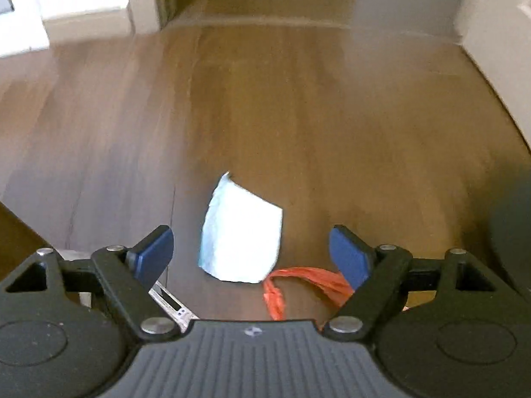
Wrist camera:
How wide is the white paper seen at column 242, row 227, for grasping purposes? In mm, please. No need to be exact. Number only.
88
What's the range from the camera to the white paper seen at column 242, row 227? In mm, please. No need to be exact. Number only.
354
